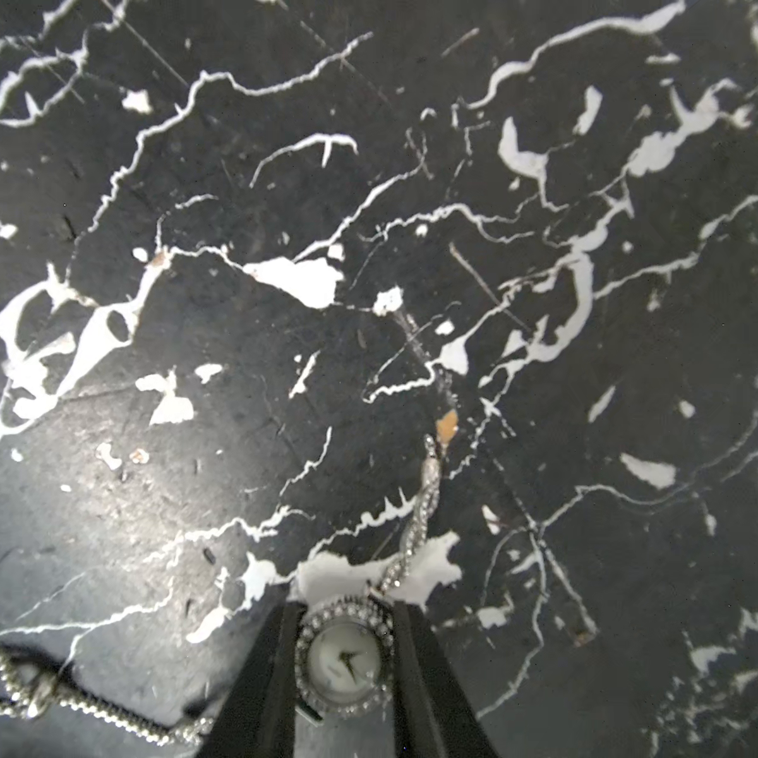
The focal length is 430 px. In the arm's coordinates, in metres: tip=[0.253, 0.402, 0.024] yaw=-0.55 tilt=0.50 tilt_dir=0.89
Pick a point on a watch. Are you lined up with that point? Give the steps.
Watch: at (343, 659)
Spot straight below the gripper: (372, 628)
Offset right in the picture ≈ -0.006 m
Offset up in the picture ≈ -0.003 m
Picture right, in the arm's axes = (cos(yaw), sin(yaw)) = (cos(-0.55), sin(-0.55)) = (0.853, -0.523)
Picture up, in the arm's axes = (-sin(yaw), cos(yaw)) = (0.523, 0.853)
Move = offset right × picture right + offset up × picture up = -0.006 × (0.853, -0.523) + (-0.003) × (0.523, 0.853) = (-0.007, 0.001) m
Goal = tip + move = (0.253, 0.402) + (-0.007, 0.001) = (0.246, 0.403) m
Length of the move = √((-0.007)² + 0.001²) = 0.007 m
Lined up (within 0.02 m)? 0.007 < 0.02, so yes
